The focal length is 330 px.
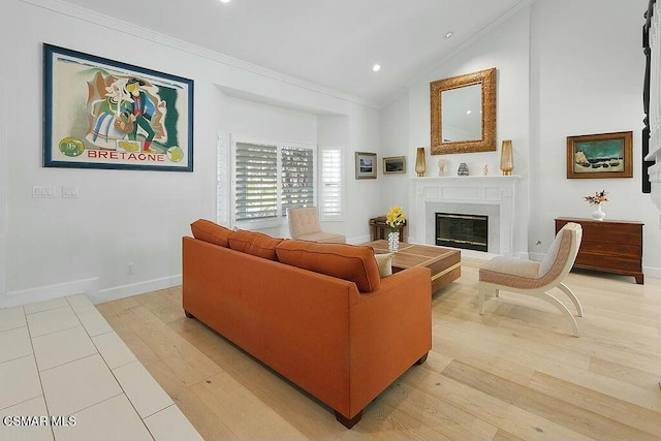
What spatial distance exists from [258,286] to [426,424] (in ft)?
4.11

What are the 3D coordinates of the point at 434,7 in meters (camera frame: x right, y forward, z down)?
(1.49, 4.72, -3.06)

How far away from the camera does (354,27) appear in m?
4.67

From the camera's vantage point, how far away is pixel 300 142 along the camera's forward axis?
20.4 ft

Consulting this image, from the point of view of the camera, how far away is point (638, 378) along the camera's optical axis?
7.13 ft

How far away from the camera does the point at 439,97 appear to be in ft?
20.3

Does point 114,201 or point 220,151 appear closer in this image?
point 114,201

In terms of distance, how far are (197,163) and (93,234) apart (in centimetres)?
144

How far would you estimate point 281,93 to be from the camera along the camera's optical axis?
531cm

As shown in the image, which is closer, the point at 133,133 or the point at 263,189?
the point at 133,133

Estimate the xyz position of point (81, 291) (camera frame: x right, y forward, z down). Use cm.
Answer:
(-259, 341, 74)

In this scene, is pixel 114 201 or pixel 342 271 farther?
pixel 114 201

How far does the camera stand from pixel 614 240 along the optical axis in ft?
14.3

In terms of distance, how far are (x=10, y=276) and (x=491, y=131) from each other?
6.57 m

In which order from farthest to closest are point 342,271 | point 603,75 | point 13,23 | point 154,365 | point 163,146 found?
1. point 603,75
2. point 163,146
3. point 13,23
4. point 154,365
5. point 342,271

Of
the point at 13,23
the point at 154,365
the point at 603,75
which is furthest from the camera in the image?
the point at 603,75

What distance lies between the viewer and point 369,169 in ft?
23.4

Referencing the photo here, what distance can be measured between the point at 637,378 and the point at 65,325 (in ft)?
13.9

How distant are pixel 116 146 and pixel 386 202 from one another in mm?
5301

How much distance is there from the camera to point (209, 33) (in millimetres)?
4031

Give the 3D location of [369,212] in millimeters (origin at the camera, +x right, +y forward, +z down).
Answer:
(857, 7270, -183)

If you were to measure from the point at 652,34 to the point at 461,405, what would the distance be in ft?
7.82

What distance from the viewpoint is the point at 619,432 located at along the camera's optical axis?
1.68m
